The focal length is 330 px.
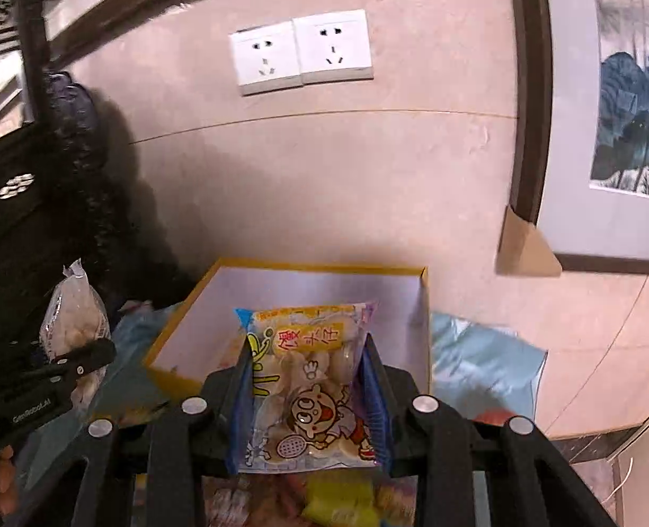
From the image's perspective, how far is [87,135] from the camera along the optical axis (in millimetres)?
359

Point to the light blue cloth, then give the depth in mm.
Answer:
(479, 366), 402 mm

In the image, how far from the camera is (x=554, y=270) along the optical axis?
1.132 ft

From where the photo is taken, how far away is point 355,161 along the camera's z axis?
0.396 metres

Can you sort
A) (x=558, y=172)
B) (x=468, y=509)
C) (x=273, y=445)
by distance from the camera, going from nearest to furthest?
1. (x=468, y=509)
2. (x=273, y=445)
3. (x=558, y=172)

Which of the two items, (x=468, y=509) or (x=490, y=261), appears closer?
(x=468, y=509)

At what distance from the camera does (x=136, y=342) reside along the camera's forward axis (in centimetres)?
51.1

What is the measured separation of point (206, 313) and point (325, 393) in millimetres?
405

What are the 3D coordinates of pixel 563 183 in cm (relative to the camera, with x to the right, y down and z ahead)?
(28.4, -9.3, 30.0)

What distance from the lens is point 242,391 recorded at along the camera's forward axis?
86 millimetres

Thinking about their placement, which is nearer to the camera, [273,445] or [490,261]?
[273,445]

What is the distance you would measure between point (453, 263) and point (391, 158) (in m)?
0.176

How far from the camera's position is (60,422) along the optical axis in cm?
34.4

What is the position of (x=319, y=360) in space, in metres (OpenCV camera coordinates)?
(-0.001, 0.032, 0.105)

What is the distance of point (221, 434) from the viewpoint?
0.068 meters

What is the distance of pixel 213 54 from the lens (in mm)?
342

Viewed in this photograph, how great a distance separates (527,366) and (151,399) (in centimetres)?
55.1

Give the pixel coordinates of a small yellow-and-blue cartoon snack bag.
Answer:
(310, 382)

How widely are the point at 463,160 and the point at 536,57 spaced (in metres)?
0.162
